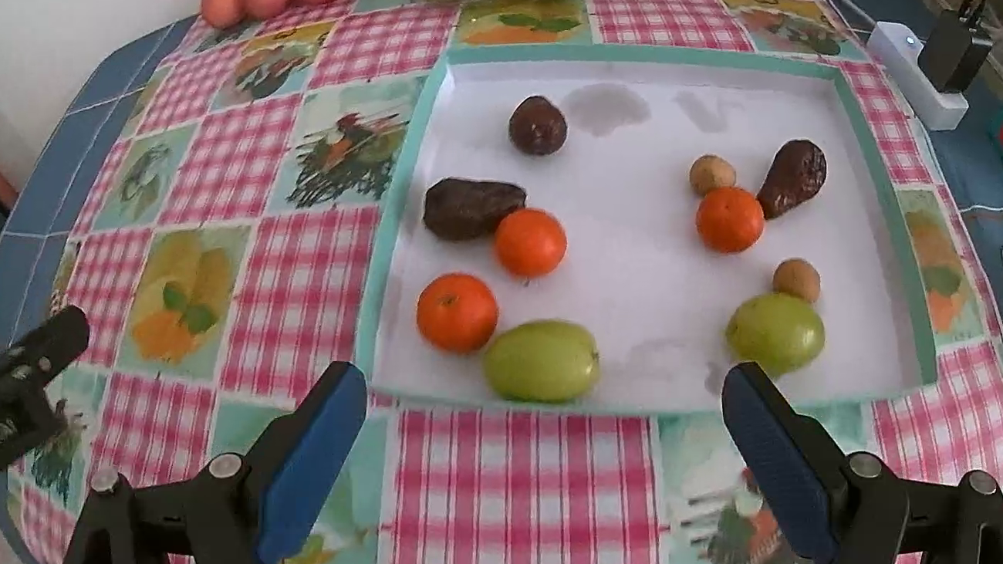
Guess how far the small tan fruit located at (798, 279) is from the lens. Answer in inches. 8.4 inches
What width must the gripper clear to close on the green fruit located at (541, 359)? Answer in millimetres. 35 millimetres
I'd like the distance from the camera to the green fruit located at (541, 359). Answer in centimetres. 19.3 centimetres
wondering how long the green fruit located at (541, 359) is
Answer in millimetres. 50 millimetres
